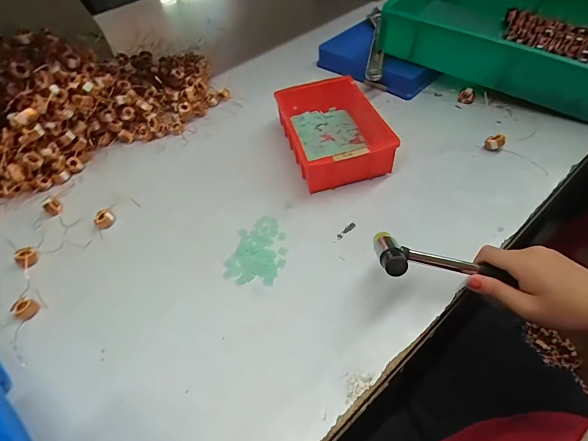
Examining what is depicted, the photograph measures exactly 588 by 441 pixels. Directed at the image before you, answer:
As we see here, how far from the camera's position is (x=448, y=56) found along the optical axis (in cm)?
58.3

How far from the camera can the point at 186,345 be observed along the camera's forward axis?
369mm

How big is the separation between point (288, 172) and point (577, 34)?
585mm

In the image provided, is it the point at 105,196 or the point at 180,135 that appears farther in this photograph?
the point at 180,135

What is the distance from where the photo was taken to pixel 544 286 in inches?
12.51

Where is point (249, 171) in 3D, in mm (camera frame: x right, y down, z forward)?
(-69, -76, 541)

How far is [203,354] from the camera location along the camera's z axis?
360 mm

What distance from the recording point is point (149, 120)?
598 millimetres

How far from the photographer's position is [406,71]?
1.955 ft

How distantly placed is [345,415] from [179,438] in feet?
0.503

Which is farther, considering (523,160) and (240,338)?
(523,160)

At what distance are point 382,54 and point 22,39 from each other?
57.9 centimetres

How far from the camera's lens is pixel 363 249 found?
431mm

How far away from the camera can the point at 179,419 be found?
32.6 cm

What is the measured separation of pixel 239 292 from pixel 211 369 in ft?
0.287

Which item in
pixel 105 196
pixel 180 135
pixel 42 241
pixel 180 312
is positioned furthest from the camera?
pixel 180 135

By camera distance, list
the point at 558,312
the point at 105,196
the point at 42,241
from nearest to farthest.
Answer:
the point at 558,312 → the point at 42,241 → the point at 105,196

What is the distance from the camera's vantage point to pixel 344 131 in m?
0.572

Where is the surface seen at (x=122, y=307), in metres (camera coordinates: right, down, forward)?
(-0.202, 0.103, 0.410)

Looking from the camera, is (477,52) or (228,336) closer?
(228,336)

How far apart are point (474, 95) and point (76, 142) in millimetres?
661

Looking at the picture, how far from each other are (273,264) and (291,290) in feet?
0.132

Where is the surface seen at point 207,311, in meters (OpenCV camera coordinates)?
(-0.097, 0.103, 0.391)
